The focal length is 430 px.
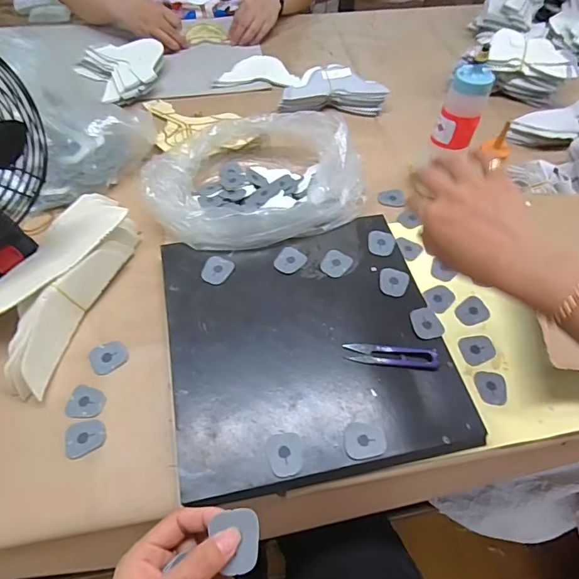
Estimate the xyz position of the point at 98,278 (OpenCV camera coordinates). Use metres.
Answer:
(-0.230, -0.013, 0.520)

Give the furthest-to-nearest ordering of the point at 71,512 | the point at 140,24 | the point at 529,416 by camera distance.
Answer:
the point at 140,24
the point at 529,416
the point at 71,512

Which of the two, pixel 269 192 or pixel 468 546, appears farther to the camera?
pixel 468 546

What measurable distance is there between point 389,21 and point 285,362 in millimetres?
906

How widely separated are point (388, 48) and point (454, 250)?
0.75m

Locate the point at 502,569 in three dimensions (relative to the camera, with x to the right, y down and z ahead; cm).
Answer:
(50.5, 66.4, 102.0)

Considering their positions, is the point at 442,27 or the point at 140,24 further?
the point at 442,27

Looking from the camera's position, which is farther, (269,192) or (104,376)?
(269,192)

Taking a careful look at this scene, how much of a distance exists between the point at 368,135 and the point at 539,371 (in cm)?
45.4

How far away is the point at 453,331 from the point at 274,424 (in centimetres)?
24.1

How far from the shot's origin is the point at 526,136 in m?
0.70

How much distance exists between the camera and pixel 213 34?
0.92 metres

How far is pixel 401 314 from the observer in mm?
497

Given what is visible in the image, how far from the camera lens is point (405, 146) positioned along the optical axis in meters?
0.69

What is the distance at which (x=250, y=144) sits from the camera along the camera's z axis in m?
0.69

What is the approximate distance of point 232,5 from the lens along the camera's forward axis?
0.93 meters

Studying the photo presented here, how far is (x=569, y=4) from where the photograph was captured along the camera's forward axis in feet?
3.06

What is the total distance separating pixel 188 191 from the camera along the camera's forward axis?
1.908 feet

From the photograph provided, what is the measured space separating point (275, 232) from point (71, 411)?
30.1 cm

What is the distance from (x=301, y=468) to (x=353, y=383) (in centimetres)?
10.1

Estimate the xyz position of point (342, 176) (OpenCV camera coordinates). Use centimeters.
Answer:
(6.9, -14.7, 56.0)

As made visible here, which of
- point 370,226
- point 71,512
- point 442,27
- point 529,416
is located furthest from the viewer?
point 442,27

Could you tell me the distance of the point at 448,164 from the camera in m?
0.39
